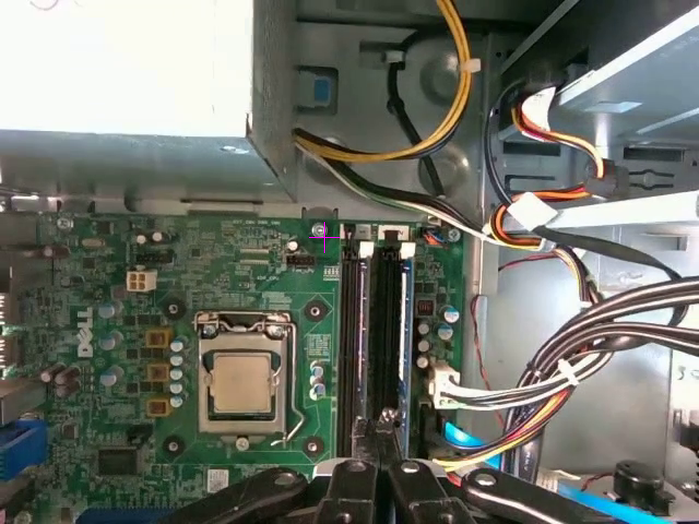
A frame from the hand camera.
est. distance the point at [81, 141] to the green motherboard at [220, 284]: 14cm.
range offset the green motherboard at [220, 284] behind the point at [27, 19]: 15cm.
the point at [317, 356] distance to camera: 24cm.
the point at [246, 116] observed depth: 9cm.
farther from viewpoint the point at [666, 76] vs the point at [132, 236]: The point at [132, 236].
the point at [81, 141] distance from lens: 10cm.
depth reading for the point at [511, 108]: 21cm.
